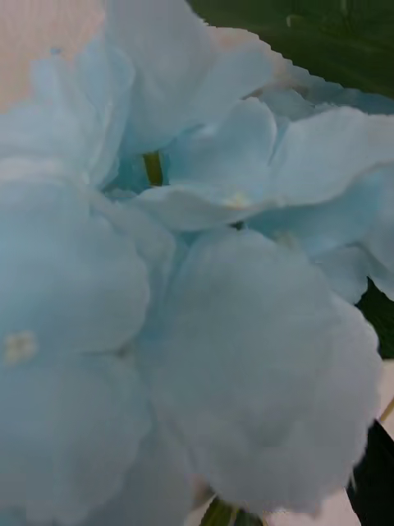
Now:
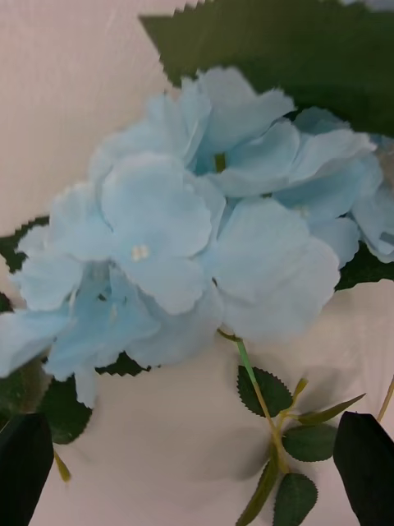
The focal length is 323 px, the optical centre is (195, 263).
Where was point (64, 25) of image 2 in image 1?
out of view
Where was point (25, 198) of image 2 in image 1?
out of view
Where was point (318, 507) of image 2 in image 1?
out of view
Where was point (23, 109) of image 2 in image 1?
out of view
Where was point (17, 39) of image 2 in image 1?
out of view
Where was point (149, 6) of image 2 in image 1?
out of view
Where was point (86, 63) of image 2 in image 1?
out of view
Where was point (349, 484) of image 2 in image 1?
on the gripper
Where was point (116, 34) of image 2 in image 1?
out of view
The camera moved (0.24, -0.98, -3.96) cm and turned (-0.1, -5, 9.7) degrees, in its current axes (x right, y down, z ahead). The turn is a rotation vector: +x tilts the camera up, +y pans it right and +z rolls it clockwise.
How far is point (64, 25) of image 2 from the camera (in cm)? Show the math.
Same point in image 1: out of view, so can't triangulate
Depth by eye ≈ 14.3 cm
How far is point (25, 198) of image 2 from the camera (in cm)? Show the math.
Same point in image 1: out of view, so can't triangulate
Depth by eye ≈ 15.8 cm
